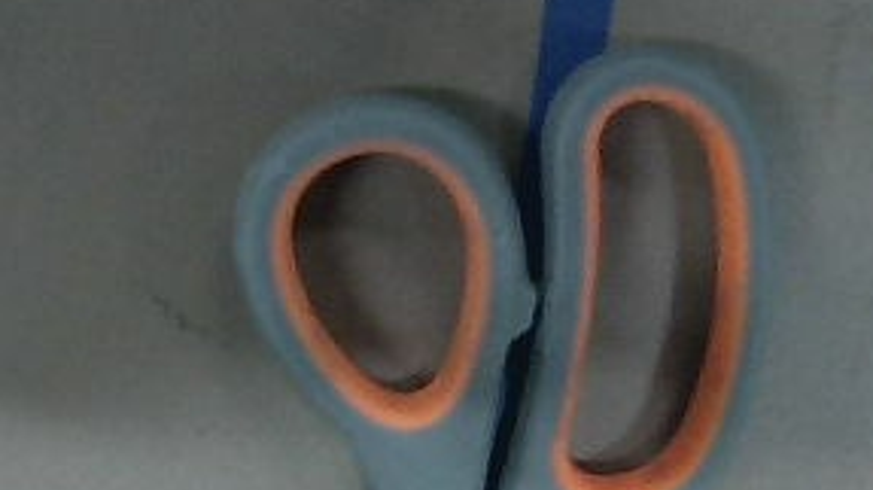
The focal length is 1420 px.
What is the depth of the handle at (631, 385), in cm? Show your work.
Real size ≈ 3.2 cm
Opposite edges: (530, 371), (738, 401)
Apparent size = √((738 - 530)² + (401 - 371)²) = 210 px
Distance from the camera = focal length × real size / apparent size = 1420 × 3.2 / 210 = 21.6 cm
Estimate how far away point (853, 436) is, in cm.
22.1
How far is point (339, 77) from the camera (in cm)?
20.2
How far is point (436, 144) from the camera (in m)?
0.199
